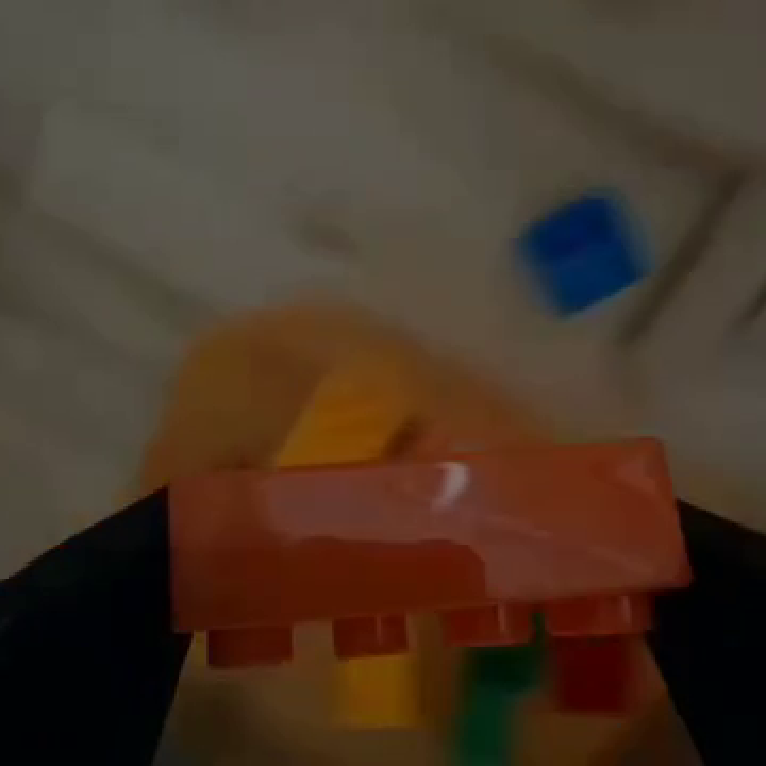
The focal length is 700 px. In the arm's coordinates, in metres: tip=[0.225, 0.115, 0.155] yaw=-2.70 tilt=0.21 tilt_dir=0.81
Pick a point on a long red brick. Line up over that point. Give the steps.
Long red brick: pixel (424, 543)
Going straight down, the gripper lands at: (422, 503)
Gap right in the picture ~ 0.002 m
Gap up in the picture ~ 0.010 m (as if seen from straight overhead; perspective puts the point's pixel below the landing spot)
Picture right, in the arm's axes = (cos(yaw), sin(yaw)) = (cos(-2.70), sin(-2.70)) = (-0.904, -0.427)
Picture up, in the arm's axes = (-sin(yaw), cos(yaw)) = (0.427, -0.904)
Move = gap right * picture right + gap up * picture up = 0.002 * (-0.904, -0.427) + 0.010 * (0.427, -0.904) = (0.002, -0.010) m
Target = tip + move = (0.225, 0.115) + (0.002, -0.010) = (0.227, 0.105) m
Length of the move = sqrt(0.002**2 + (-0.010)**2) = 0.010 m
Lined up before moving (within 0.02 m)? 0.010 < 0.02, so yes
